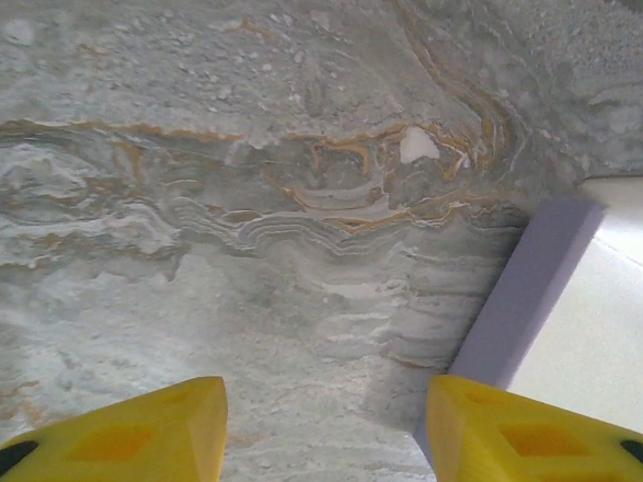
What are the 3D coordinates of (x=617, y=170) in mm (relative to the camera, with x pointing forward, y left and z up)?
(249, -172, 41)

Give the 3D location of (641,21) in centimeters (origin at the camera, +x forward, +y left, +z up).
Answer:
(24.4, -18.3, 12.6)

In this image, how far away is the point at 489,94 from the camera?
8.82 inches

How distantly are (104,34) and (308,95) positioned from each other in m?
0.090

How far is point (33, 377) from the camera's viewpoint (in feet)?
0.597

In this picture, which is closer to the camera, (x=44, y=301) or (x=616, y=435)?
(x=616, y=435)

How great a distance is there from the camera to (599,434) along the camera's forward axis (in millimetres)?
64

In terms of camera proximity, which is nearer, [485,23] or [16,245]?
[16,245]

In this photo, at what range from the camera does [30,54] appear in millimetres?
172

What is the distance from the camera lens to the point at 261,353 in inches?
8.10

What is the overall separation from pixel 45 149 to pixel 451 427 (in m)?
0.184

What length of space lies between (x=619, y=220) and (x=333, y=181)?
0.157 metres

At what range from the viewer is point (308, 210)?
206 mm

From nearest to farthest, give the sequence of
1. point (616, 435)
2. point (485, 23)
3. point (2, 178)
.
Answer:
point (616, 435), point (2, 178), point (485, 23)

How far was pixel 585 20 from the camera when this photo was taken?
0.770ft

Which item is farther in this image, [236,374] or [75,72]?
[236,374]

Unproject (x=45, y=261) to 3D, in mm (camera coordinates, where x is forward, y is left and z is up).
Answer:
(180, 117, -9)

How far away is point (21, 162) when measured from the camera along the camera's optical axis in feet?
0.572

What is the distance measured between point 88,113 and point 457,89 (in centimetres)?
17.4

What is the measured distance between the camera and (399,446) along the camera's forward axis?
0.228 metres

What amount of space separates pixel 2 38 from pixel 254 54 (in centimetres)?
10.0

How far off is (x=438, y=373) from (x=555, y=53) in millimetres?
185

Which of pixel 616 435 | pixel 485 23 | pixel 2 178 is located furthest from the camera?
pixel 485 23
